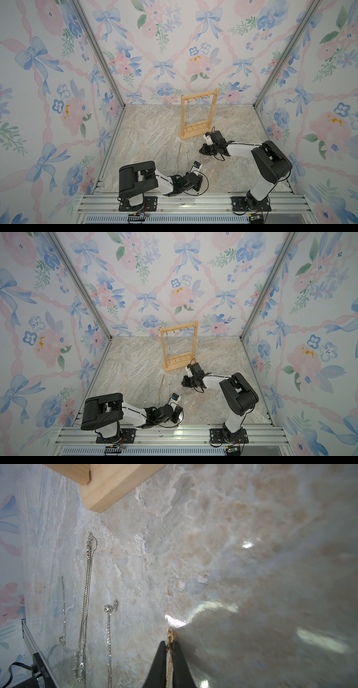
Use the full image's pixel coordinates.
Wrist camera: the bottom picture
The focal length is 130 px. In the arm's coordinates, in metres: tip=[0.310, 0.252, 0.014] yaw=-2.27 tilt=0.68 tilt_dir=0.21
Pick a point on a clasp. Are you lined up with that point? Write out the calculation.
Clasp: pixel (170, 635)
Where the gripper would land, going straight down: (172, 647)
Offset right in the image ~ -0.003 m
Offset up in the image ~ 0.007 m
Image right, in the arm's axes = (cos(yaw), sin(yaw)) = (cos(-2.27), sin(-2.27)) = (-0.644, -0.765)
Image up, in the arm's axes = (-sin(yaw), cos(yaw)) = (0.765, -0.644)
Move = offset right * image right + offset up * image up = -0.003 * (-0.644, -0.765) + 0.007 * (0.765, -0.644) = (0.007, -0.002) m
New position = tip + move = (0.310, 0.252) + (0.007, -0.002) = (0.317, 0.250) m
Distance to move = sqrt(0.007**2 + (-0.002)**2) = 0.007 m
Lined up (within 0.02 m)? 0.007 < 0.02, so yes
